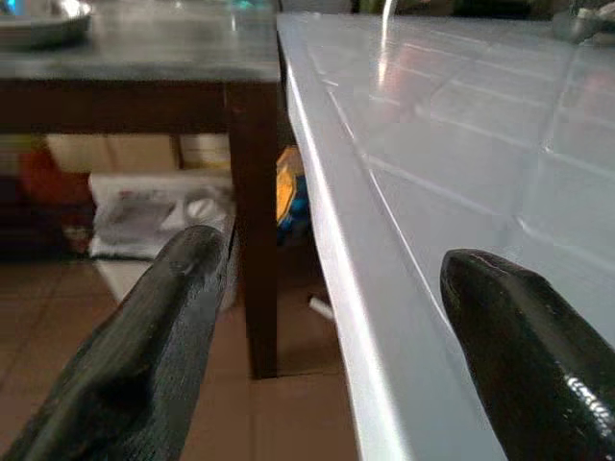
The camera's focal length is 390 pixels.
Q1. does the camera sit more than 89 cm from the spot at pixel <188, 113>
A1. no

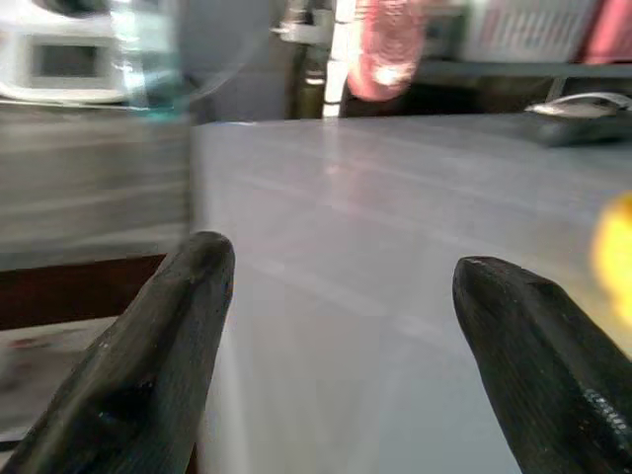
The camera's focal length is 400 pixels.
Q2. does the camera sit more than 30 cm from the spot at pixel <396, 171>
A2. yes

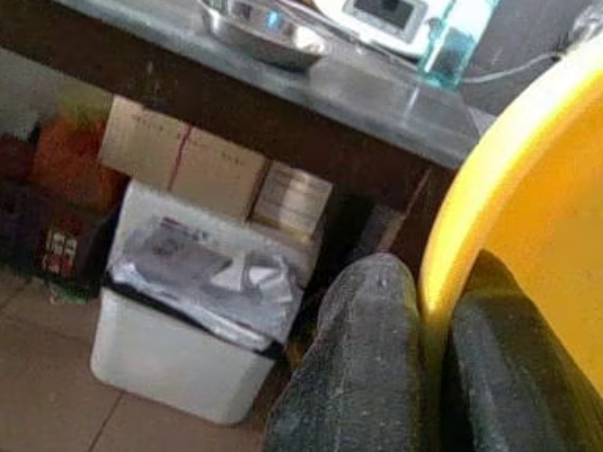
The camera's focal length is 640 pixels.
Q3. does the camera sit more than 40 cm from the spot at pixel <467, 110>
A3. yes

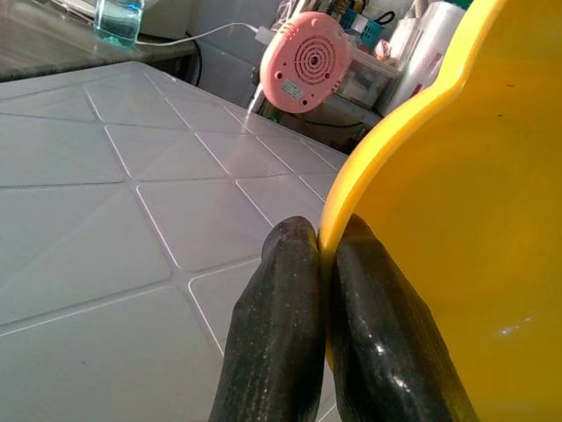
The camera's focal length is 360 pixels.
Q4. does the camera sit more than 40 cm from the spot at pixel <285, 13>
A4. yes

